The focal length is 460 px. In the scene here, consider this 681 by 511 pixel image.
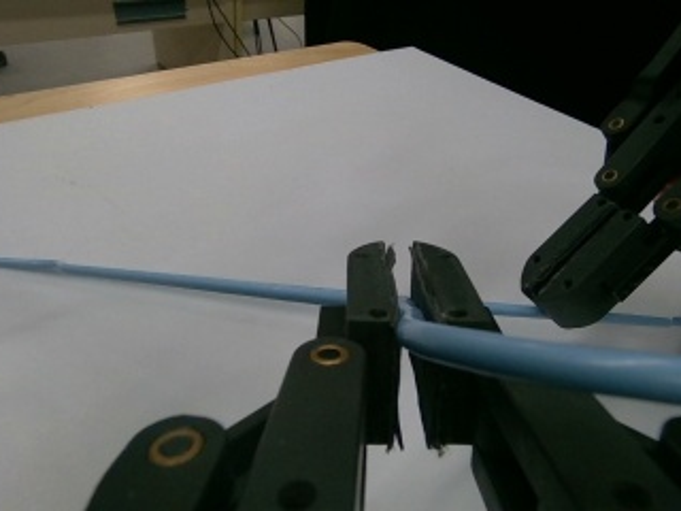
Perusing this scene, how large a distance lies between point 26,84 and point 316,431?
2.016m

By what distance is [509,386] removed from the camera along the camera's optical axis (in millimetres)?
65

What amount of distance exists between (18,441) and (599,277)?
0.690ft

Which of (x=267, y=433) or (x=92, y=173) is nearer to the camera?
(x=267, y=433)

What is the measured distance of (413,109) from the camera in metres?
0.440

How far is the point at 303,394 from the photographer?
64 mm

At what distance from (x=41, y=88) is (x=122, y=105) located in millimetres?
1588

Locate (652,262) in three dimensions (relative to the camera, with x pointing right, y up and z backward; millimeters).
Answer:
(97, -2, -141)

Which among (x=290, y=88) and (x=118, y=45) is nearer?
(x=290, y=88)

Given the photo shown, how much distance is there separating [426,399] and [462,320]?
0.016 m

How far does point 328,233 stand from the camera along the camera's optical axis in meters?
0.284

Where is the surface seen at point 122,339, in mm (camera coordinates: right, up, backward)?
(-98, -38, -210)

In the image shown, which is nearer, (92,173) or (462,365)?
(462,365)

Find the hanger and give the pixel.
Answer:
[582,369]

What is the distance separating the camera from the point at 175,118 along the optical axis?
0.372 m

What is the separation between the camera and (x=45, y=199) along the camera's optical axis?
0.278 metres

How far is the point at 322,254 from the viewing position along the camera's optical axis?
269 mm

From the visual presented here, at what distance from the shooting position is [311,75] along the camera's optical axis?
0.473 m
